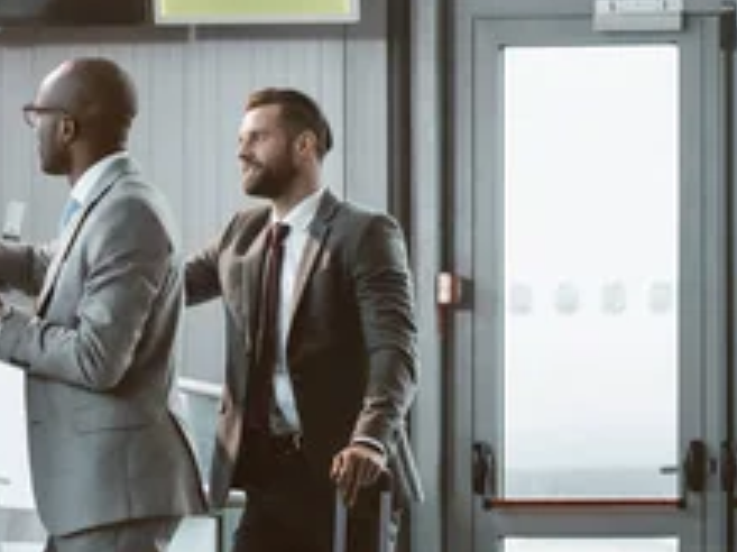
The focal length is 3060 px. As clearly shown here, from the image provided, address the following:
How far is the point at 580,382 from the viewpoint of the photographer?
30.2 feet

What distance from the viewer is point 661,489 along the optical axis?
9114mm

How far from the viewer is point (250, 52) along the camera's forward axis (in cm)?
926

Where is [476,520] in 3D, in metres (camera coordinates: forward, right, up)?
(9.20, 0.32, -0.73)

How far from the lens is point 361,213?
6742 millimetres

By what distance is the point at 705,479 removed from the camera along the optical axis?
29.8 feet

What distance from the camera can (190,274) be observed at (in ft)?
23.2

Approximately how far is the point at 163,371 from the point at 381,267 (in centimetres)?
86

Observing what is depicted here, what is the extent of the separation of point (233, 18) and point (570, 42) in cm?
104

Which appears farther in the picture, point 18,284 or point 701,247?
point 701,247

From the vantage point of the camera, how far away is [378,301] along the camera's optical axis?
6.64 m

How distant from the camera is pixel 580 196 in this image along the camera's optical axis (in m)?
9.31

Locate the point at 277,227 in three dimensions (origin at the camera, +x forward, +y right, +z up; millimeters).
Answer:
(6743, -199, 107)

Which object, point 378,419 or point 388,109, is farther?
point 388,109

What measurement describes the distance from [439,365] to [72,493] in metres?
3.50

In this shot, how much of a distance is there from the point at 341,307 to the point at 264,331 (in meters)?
0.18

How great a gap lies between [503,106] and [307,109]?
8.66ft

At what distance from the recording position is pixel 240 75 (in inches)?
364

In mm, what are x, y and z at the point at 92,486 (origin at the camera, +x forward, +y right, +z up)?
(5807, -520, -397)

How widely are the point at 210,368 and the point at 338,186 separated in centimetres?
68
